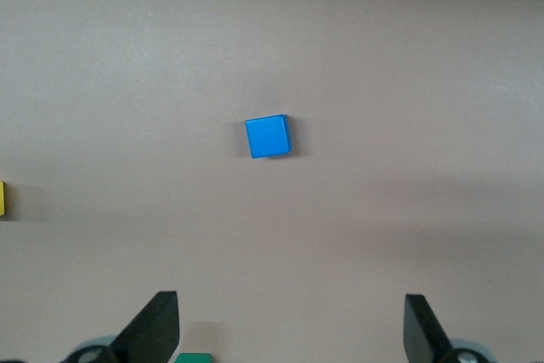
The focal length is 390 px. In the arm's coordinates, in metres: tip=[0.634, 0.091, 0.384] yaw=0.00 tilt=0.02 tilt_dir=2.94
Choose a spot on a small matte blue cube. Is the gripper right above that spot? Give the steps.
Small matte blue cube: at (269, 132)
Going straight down, the gripper lands at: (316, 175)
Gap right in the picture: about -0.059 m
Gap up in the picture: about 0.062 m
Picture right, in the arm's axes = (cos(yaw), sin(yaw)) = (cos(0.00), sin(0.00)) = (1.000, 0.000)
Picture up, in the arm's axes = (-sin(yaw), cos(yaw)) = (0.000, 1.000)
Move = gap right * picture right + gap up * picture up = -0.059 * (1.000, 0.000) + 0.062 * (0.000, 1.000) = (-0.059, 0.062) m
Goal = tip + move = (0.634, 0.091) + (-0.059, 0.062) = (0.575, 0.153) m
Length of the move = sqrt((-0.059)^2 + 0.062^2) = 0.086 m
Lined up (within 0.02 m)? 0.086 >= 0.02, so no
